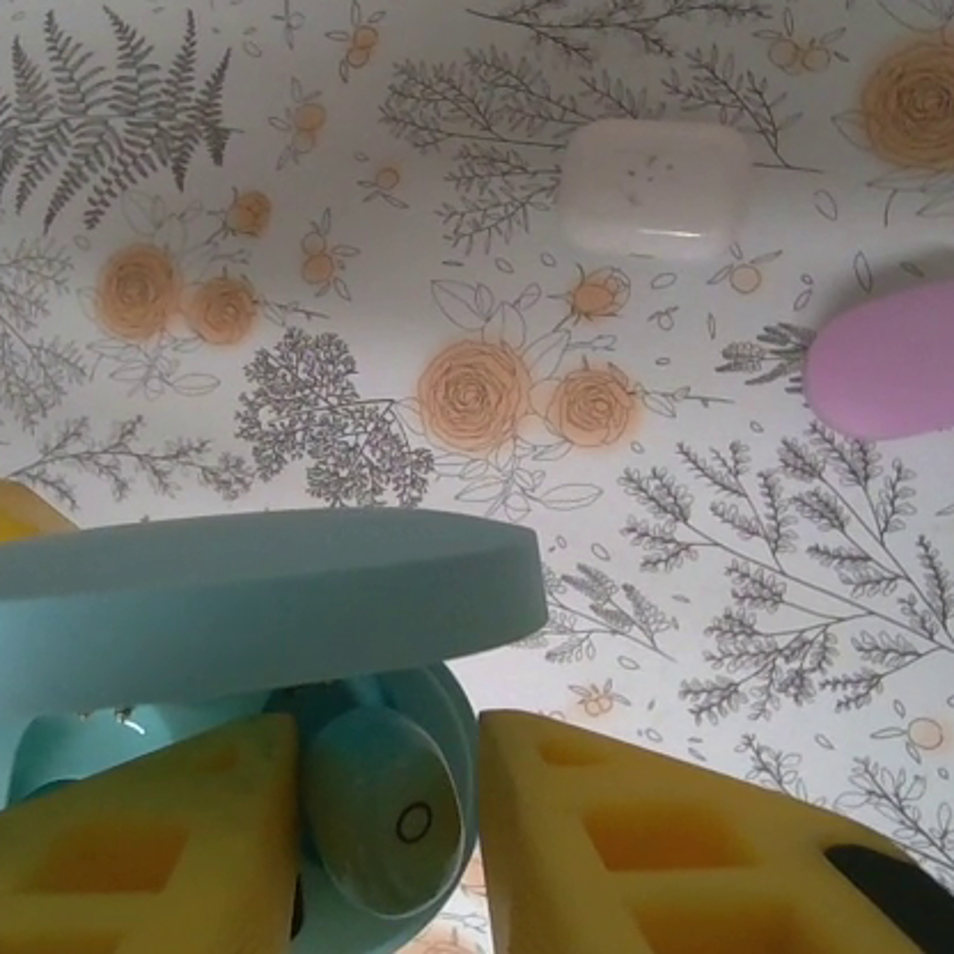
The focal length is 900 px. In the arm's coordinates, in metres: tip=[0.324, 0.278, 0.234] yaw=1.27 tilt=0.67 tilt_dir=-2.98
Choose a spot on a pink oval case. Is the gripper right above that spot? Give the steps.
Pink oval case: at (916, 361)
Going straight down, the gripper lands at: (387, 753)
Error right in the image ≈ 0.095 m
Error up in the image ≈ 0.071 m
Image right, in the arm's axes = (cos(yaw), sin(yaw)) = (cos(1.27), sin(1.27)) = (0.296, 0.955)
Image up, in the arm's axes = (-sin(yaw), cos(yaw)) = (-0.955, 0.296)
Move = error right × image right + error up × image up = 0.095 × (0.296, 0.955) + 0.071 × (-0.955, 0.296) = (-0.040, 0.112) m
New position = tip + move = (0.324, 0.278) + (-0.040, 0.112) = (0.284, 0.390) m
Length of the move = √((-0.040)² + 0.112²) = 0.119 m
Lined up (within 0.02 m)? 0.119 ≥ 0.02, so no
